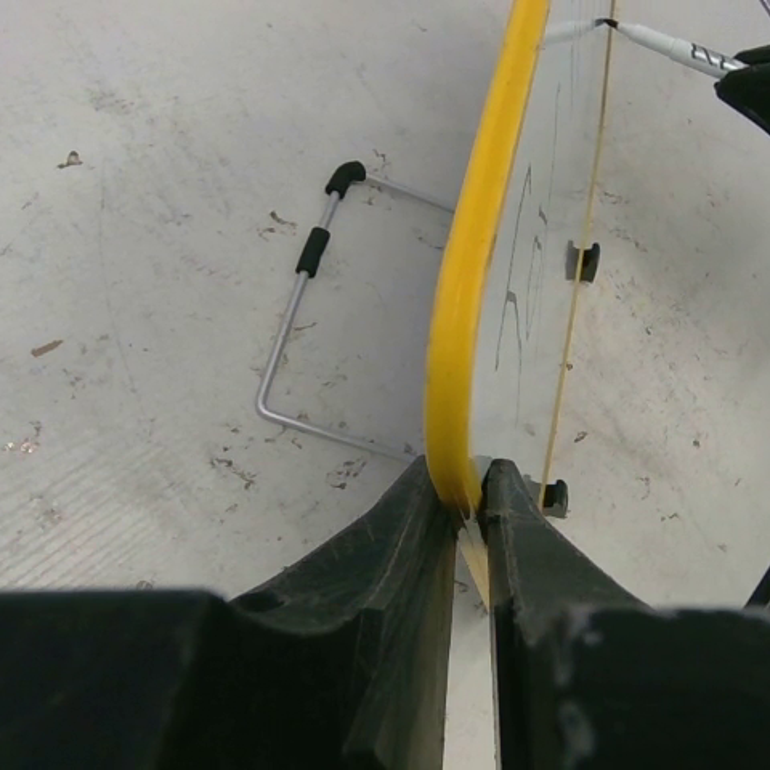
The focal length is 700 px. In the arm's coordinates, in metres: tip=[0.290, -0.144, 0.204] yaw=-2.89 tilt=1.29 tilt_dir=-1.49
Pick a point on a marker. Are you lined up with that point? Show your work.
Marker: at (685, 52)
Going straight down, the gripper lands at: (264, 562)
Error right in the picture ~ 0.138 m
Error up in the picture ~ 0.235 m
Picture right, in the arm's axes = (cos(yaw), sin(yaw)) = (cos(-2.89), sin(-2.89)) = (-0.969, -0.249)
Picture up, in the arm's axes = (-sin(yaw), cos(yaw)) = (0.249, -0.969)
Move = error right * picture right + error up * picture up = 0.138 * (-0.969, -0.249) + 0.235 * (0.249, -0.969) = (-0.075, -0.262) m
Goal = tip + move = (0.290, -0.144) + (-0.075, -0.262) = (0.215, -0.406) m
Length of the move = sqrt((-0.075)**2 + (-0.262)**2) = 0.273 m
Lined up (within 0.02 m)? 0.273 >= 0.02, so no
